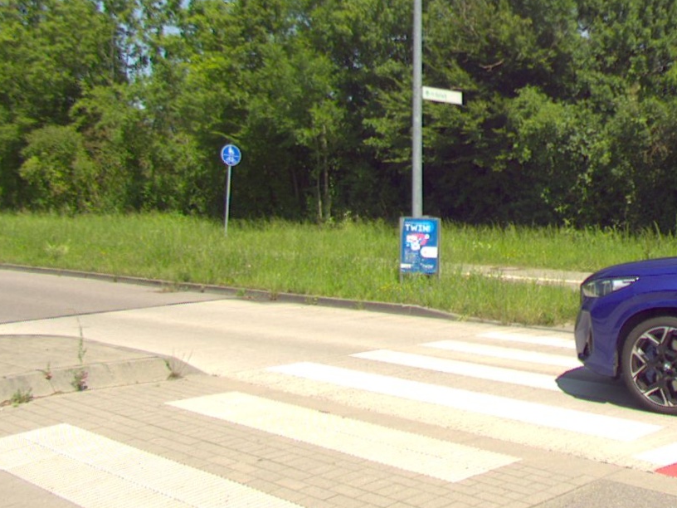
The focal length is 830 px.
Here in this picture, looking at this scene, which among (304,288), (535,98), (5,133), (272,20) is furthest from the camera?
(5,133)

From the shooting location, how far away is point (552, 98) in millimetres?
22608

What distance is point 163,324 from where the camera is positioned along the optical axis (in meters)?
11.1

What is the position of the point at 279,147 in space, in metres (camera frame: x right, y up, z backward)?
(-2.06, 3.77, -30.50)

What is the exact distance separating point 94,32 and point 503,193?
28.7 m

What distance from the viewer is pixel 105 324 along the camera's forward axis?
36.0 feet

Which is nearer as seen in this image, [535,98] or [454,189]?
[535,98]

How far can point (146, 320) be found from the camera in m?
11.3

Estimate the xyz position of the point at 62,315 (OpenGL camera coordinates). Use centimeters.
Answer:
(-365, -76, -1216)

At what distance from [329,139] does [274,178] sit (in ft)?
11.6

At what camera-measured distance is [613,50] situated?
70.1 ft

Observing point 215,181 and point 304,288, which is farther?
point 215,181

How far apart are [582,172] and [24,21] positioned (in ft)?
123

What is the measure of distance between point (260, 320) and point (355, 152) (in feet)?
59.3

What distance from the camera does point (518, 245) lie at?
19.3 m

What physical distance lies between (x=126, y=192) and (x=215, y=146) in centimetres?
841

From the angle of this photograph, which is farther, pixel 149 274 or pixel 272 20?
pixel 272 20

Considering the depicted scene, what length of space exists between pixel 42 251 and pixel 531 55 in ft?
42.5

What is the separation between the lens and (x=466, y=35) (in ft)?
72.9

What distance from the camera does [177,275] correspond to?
53.2ft

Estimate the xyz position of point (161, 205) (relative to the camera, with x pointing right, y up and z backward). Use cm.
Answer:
(-757, 216, -3826)

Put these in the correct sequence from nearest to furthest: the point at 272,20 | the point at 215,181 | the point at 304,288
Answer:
1. the point at 304,288
2. the point at 272,20
3. the point at 215,181

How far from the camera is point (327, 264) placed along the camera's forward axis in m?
14.7
